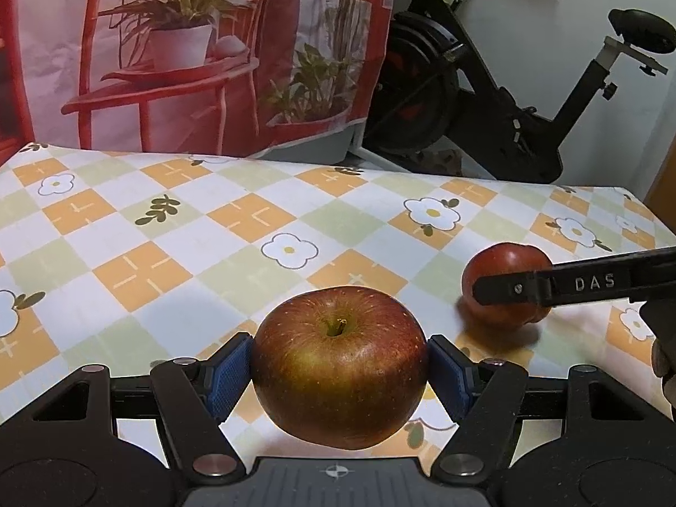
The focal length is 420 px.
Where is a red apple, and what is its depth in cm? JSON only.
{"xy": [338, 360], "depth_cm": 12.5}
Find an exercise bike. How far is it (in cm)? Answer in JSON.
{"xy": [419, 105], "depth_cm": 132.0}
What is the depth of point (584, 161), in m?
1.301
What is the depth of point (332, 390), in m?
0.122
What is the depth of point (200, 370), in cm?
10.9
